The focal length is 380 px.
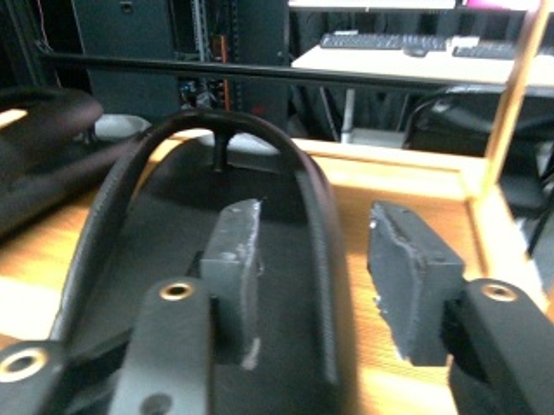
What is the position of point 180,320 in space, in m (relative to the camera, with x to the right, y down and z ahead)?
(-0.016, 0.019, 0.062)

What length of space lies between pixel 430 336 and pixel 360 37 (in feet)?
4.910

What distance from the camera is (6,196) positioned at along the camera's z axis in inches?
7.61

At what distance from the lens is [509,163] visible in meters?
1.157

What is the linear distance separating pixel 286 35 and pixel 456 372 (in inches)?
56.63

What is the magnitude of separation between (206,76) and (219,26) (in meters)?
0.903

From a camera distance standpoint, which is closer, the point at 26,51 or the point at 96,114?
the point at 96,114

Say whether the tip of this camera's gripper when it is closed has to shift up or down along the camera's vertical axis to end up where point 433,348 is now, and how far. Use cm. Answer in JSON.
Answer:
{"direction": "down", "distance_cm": 2.3}

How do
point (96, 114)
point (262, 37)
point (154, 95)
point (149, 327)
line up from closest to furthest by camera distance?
point (149, 327), point (96, 114), point (154, 95), point (262, 37)

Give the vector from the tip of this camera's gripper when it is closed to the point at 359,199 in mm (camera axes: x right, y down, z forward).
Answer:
(43, -11, 131)

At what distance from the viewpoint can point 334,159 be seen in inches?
11.55

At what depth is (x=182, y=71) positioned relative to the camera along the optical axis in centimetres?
106.5

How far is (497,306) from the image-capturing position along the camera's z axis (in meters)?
0.064

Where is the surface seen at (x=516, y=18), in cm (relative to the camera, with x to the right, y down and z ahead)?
(101.3, -80.1, 156.4)

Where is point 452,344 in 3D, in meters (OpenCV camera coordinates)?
(0.035, 0.027, 0.073)

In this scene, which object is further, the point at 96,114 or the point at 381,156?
the point at 381,156

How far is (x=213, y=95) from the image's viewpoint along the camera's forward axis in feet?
6.246

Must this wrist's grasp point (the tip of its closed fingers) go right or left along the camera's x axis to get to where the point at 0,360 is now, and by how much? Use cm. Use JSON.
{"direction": "left", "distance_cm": 5.1}

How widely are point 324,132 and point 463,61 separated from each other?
938 millimetres

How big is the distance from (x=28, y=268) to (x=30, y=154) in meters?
0.062

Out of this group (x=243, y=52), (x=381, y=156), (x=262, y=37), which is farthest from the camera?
(x=243, y=52)

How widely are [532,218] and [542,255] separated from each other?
0.515 m

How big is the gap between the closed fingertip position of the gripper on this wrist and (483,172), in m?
0.182

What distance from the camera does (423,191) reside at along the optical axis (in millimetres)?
252

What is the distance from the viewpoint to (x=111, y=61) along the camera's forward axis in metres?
1.076

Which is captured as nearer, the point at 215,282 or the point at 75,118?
the point at 215,282

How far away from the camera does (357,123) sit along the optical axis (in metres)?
1.733
